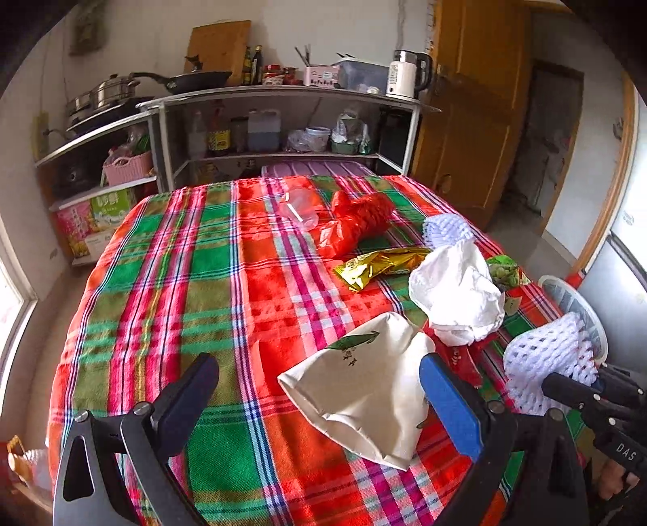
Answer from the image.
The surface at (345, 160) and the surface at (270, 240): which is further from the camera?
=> The surface at (345, 160) is more distant.
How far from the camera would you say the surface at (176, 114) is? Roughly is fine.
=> About 0.74m from the camera.
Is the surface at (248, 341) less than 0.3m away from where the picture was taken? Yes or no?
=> yes
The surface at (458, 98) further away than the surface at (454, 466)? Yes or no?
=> yes
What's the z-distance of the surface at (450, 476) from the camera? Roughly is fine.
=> That's 0.11m.
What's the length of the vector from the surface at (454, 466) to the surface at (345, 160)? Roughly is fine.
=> Estimated: 1.38m.
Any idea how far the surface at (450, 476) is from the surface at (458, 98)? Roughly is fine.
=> My estimate is 1.41m.
